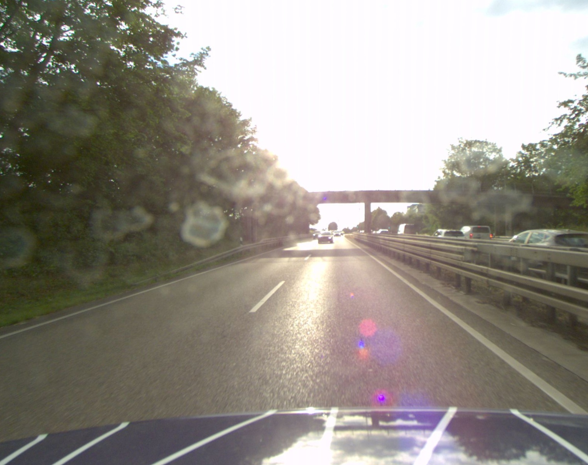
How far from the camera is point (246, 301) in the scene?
8577mm

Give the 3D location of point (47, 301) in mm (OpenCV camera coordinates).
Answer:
(-6996, 1996, 11081)

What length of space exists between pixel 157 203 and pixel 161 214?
1.20 m

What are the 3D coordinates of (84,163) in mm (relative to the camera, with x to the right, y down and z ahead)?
(-7851, -2639, 14452)

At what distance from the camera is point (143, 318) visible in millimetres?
7467

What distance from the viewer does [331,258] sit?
1942cm

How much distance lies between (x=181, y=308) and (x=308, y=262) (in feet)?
32.5

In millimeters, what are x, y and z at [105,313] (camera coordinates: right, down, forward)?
(-3951, 1737, 8028)

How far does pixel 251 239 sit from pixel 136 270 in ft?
82.7

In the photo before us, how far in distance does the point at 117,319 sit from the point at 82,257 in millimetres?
9256

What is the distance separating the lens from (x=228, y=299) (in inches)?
355

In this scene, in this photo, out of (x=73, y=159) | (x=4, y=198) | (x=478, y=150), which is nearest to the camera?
(x=4, y=198)

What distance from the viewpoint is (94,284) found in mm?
13956

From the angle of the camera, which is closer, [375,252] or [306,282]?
[306,282]

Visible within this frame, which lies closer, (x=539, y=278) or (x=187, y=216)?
(x=539, y=278)

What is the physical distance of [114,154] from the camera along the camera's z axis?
13.9 m

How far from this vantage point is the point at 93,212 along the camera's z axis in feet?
58.0

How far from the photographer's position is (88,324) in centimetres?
721

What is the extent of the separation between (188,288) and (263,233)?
1553 inches

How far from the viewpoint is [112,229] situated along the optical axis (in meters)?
17.8

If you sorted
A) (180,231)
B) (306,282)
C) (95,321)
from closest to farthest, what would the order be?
(95,321)
(306,282)
(180,231)

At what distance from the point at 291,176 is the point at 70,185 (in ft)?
158

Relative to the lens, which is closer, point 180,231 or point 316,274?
point 316,274
